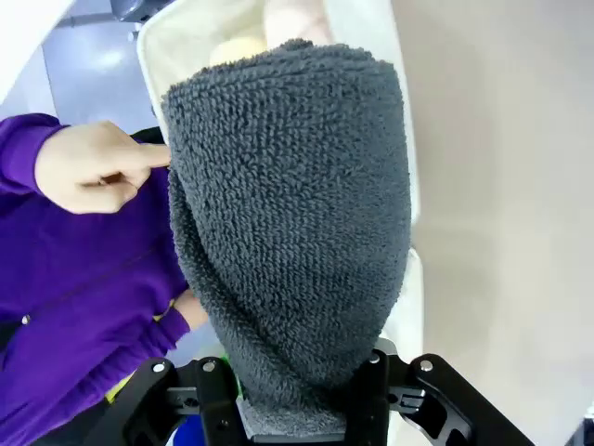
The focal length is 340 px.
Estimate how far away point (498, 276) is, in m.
0.338
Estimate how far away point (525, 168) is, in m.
0.277
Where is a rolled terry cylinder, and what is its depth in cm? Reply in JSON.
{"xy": [289, 224], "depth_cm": 7.9}
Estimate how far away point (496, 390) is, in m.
0.403
